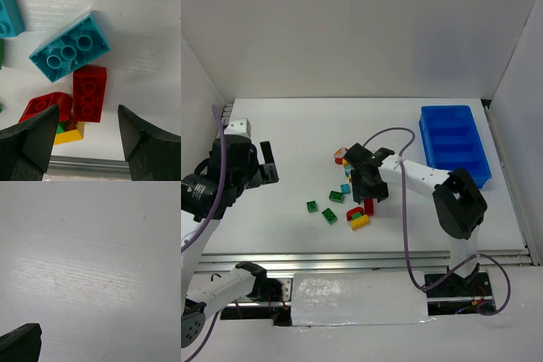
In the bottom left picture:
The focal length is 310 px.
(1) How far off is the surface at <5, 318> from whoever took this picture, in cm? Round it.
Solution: I'd say 44 cm.
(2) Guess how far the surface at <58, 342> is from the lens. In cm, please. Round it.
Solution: 43 cm or so.
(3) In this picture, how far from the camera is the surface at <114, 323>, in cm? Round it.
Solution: The camera is 43 cm from the surface at <114, 323>.
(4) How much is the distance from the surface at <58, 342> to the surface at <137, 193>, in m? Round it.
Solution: It's about 0.24 m.
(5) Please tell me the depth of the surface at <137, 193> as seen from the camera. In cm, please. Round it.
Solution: 45 cm from the camera.
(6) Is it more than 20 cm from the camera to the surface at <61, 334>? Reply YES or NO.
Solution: YES
